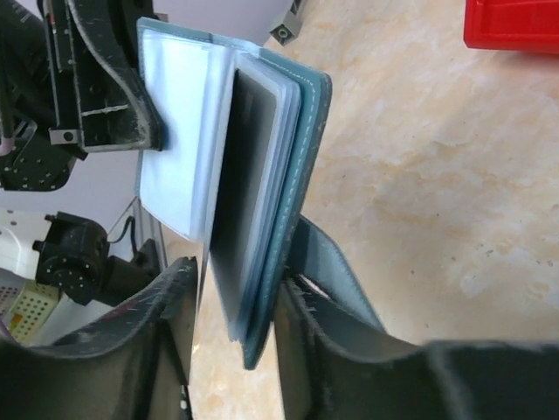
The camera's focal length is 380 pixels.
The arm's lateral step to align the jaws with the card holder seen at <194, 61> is 1.7 cm to the left.
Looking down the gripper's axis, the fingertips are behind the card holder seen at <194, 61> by 7.7 cm.
